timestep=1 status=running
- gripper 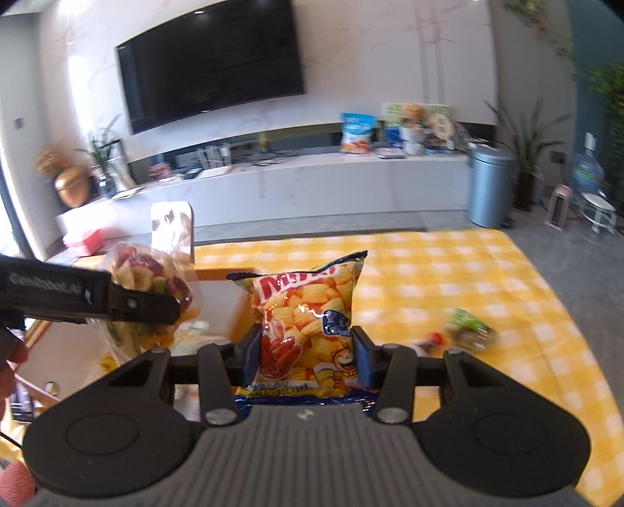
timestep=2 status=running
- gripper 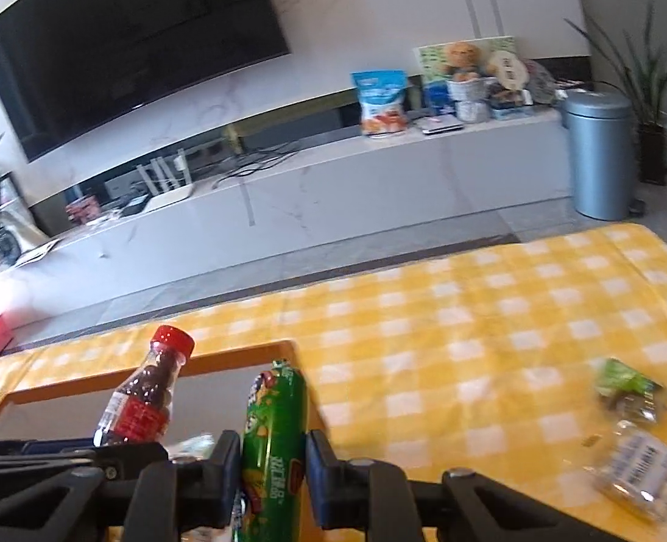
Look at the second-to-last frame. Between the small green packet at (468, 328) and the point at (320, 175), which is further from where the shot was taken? The point at (320, 175) is further away.
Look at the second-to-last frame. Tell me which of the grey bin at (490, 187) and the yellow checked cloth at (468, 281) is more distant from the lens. The grey bin is farther.
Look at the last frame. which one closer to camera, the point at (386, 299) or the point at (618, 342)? I'd say the point at (618, 342).
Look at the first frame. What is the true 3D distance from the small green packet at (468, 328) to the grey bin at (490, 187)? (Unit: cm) It comes to 124 cm.
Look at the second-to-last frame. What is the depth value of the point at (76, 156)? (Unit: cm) The depth is 172 cm.
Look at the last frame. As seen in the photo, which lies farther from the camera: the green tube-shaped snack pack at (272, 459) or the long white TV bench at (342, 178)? The long white TV bench is more distant.
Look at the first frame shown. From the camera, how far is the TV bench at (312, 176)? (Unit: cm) The camera is 148 cm from the TV bench at (312, 176).
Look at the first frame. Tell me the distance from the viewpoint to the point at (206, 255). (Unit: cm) It's 59 cm away.
